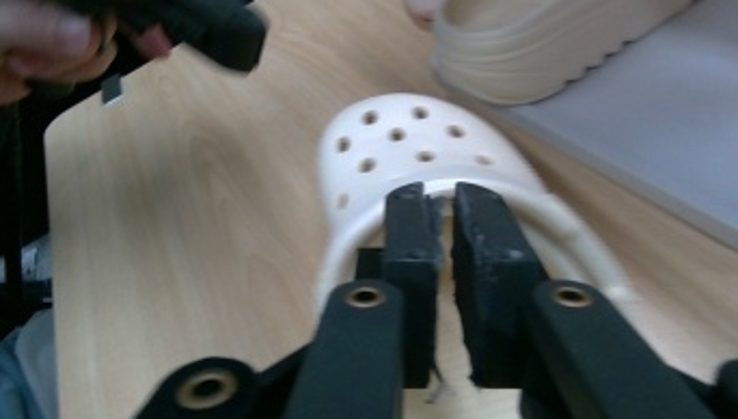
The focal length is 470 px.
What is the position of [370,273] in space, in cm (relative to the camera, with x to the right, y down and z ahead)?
(0.0, 1.2, 8.9)

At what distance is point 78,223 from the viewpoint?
0.366m

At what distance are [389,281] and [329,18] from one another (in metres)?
0.404

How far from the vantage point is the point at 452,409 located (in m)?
0.196

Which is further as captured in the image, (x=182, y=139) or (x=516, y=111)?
(x=182, y=139)

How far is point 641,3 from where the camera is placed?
0.256 metres

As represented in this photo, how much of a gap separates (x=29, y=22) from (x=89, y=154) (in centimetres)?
24.1

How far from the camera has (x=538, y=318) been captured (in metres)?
0.067

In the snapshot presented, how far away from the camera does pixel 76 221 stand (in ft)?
1.207

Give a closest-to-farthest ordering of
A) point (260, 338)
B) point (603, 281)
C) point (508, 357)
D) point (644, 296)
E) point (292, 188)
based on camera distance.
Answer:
point (508, 357) < point (603, 281) < point (644, 296) < point (260, 338) < point (292, 188)

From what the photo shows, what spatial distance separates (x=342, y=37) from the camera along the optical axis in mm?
404

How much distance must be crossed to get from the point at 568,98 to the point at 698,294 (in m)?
0.128

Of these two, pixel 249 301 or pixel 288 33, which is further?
pixel 288 33

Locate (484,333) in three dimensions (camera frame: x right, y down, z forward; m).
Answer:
(0.019, 0.020, 0.077)

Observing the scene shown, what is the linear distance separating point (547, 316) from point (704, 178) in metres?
0.194

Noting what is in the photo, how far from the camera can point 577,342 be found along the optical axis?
0.193 feet

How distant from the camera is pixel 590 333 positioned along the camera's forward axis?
61 mm

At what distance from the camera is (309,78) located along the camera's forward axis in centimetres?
38.2

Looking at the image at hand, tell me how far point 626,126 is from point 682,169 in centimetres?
3.8

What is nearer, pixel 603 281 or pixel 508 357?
pixel 508 357

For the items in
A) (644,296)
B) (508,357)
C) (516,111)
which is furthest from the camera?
(516,111)

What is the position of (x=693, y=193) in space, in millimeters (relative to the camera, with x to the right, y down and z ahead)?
(148, -7, 203)
